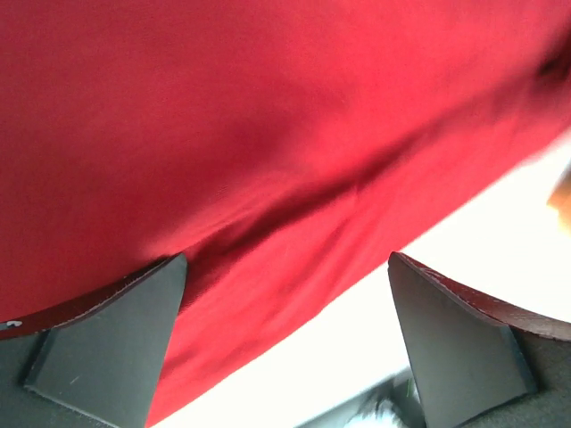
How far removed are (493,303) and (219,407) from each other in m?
0.237

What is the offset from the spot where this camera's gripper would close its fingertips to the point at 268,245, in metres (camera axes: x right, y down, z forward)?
(-0.007, -0.005, 0.011)

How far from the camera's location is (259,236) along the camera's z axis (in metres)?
0.160

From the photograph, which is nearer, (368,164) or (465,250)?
(368,164)

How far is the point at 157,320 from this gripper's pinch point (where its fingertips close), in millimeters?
57

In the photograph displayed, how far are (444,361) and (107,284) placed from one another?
11.6 centimetres

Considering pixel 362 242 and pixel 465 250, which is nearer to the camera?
pixel 362 242

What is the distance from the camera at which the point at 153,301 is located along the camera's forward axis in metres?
0.115

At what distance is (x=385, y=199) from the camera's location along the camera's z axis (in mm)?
203

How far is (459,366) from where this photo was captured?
8.5 centimetres

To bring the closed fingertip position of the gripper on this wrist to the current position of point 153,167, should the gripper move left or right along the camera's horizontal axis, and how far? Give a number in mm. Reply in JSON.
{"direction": "left", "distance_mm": 44}

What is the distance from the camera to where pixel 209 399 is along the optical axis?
0.789 feet

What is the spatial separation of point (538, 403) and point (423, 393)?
0.054 m

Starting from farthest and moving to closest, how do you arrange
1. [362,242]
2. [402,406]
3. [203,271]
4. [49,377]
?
[402,406] > [362,242] > [203,271] > [49,377]

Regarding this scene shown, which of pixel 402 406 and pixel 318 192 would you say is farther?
pixel 402 406

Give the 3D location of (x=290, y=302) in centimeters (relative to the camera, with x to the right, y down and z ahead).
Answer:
(0.1, 4.9, 20.1)

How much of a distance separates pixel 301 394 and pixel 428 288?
0.291m

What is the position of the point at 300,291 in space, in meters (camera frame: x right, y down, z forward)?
(0.007, 0.042, 0.202)

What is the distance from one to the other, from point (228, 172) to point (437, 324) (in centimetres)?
8.8

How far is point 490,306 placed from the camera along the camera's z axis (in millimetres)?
84

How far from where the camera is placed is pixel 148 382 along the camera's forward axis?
110 mm

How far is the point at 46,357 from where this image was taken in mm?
64

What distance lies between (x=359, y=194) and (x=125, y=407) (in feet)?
0.465

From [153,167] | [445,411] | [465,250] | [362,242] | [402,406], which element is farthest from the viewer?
[402,406]

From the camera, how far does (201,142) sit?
121 mm

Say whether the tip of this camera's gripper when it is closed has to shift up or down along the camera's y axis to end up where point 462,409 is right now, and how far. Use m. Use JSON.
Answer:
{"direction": "down", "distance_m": 0.030}

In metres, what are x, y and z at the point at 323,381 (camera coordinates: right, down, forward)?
(0.036, 0.168, 0.353)
